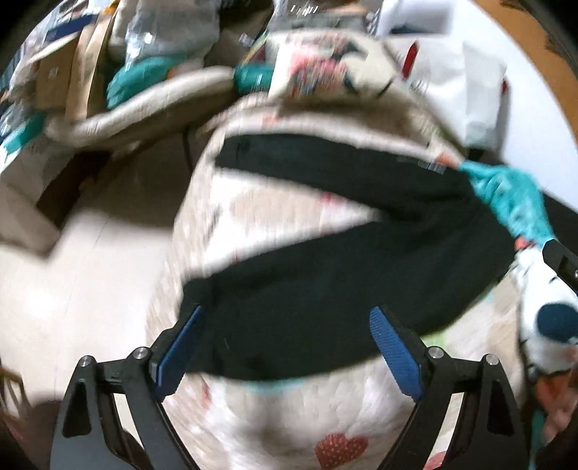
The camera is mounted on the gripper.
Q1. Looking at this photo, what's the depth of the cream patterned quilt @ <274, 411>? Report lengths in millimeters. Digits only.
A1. 146

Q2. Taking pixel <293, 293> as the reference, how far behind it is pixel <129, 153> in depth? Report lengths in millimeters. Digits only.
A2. 734

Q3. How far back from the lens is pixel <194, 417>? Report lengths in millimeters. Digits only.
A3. 136

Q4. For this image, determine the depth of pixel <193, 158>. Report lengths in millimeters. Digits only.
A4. 643

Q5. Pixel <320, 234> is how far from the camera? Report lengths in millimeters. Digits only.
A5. 261

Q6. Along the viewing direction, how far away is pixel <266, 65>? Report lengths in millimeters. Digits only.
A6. 486

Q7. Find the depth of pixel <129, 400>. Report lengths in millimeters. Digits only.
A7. 40

